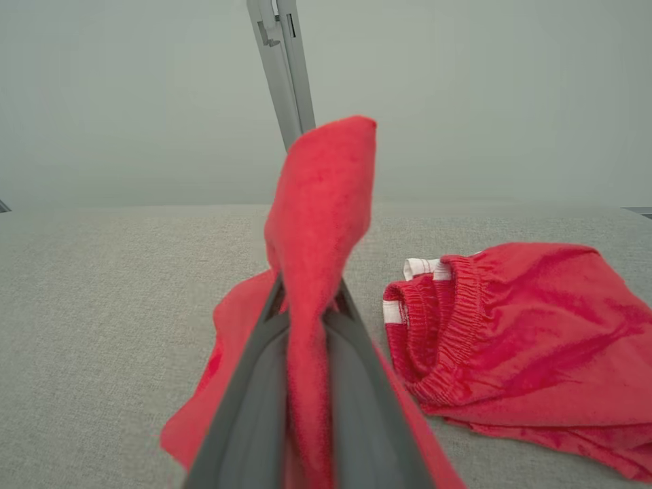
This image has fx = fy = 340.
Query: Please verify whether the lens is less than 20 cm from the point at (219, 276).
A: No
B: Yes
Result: A
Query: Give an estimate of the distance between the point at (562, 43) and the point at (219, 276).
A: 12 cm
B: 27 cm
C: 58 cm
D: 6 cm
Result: C
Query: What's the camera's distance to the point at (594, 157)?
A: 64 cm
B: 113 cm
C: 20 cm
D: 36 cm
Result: A
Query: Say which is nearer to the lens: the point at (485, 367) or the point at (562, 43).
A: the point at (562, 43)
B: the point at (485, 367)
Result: B
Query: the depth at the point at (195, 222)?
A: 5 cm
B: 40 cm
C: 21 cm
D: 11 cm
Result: B
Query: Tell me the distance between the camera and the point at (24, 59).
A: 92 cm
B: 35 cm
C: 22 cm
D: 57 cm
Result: D
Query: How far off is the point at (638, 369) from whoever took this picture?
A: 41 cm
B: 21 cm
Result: B
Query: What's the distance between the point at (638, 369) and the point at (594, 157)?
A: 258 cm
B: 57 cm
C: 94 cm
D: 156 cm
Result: B
